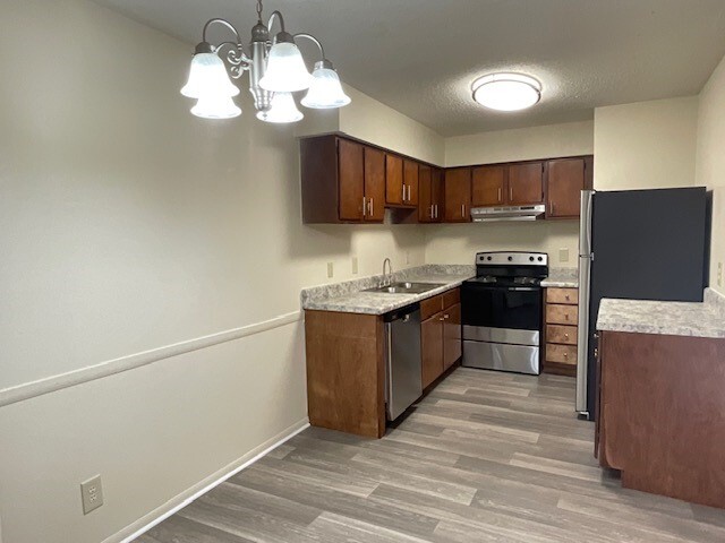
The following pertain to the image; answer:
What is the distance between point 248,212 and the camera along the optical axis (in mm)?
2826

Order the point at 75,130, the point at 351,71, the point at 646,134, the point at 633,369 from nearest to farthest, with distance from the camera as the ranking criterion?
the point at 75,130
the point at 633,369
the point at 351,71
the point at 646,134

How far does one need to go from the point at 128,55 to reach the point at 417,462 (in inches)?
103

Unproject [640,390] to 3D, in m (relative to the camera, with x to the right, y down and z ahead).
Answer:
(1.41, 0.61, 2.40)

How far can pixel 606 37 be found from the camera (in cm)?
244

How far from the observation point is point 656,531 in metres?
2.13

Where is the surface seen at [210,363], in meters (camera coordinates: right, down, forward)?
(-0.83, 0.50, 2.58)

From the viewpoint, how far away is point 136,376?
7.17 ft

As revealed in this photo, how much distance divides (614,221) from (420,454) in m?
1.93

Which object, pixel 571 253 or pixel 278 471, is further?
pixel 571 253

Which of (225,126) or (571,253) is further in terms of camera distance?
(571,253)

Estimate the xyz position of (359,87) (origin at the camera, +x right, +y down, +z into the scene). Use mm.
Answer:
(-19, -1262, 3234)

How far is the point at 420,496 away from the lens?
2449mm

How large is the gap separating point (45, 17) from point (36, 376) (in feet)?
4.54

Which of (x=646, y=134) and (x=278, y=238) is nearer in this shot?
(x=278, y=238)

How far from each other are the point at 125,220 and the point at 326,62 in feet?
3.97

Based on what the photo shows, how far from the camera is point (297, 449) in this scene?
9.86 ft

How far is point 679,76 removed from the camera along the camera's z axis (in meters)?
3.05

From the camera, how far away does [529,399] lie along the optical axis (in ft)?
12.5

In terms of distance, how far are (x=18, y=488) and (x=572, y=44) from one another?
10.6ft

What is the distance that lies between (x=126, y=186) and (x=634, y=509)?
2850mm

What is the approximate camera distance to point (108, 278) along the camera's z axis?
2.06 meters

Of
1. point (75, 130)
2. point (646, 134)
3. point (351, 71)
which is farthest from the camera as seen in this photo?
point (646, 134)
